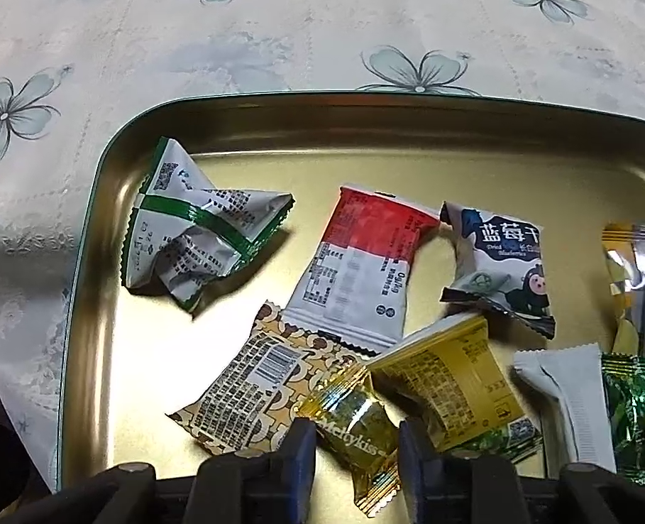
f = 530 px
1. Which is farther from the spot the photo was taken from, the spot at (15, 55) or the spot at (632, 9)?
the spot at (632, 9)
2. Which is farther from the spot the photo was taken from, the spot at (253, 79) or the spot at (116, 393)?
the spot at (253, 79)
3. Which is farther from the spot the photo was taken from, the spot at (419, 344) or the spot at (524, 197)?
the spot at (524, 197)
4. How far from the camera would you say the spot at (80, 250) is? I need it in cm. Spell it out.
nineteen centimetres
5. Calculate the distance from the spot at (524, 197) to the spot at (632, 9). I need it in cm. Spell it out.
twenty-nine centimetres
